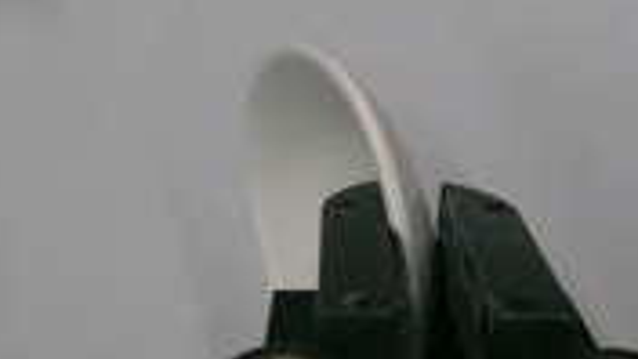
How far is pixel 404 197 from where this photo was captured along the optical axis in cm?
9.6

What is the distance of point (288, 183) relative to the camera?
6.58 inches

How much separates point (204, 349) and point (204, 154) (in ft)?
0.155

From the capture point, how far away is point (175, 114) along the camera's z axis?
188mm

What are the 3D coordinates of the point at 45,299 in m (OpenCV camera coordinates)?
(-0.057, 0.025, 0.165)

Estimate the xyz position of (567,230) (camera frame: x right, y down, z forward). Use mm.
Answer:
(51, 10, 161)

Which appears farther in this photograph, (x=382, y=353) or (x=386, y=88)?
(x=386, y=88)

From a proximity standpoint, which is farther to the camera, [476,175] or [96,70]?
[96,70]

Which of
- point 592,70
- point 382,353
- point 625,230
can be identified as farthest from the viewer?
point 592,70

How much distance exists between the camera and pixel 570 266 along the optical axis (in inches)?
6.15

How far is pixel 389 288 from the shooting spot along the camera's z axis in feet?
0.255

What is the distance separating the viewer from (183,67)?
197mm

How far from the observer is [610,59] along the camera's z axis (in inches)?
7.20

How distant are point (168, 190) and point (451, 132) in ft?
0.212

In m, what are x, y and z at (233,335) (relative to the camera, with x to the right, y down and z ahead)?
(-0.017, 0.031, 0.156)

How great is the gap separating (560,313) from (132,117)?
137mm

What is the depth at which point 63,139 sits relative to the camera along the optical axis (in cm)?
18.8

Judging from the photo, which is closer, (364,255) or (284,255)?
(364,255)

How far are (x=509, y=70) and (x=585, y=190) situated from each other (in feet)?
0.117

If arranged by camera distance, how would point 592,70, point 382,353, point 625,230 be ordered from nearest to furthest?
point 382,353, point 625,230, point 592,70

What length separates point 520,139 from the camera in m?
0.174

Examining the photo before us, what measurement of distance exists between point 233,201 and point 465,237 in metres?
0.092
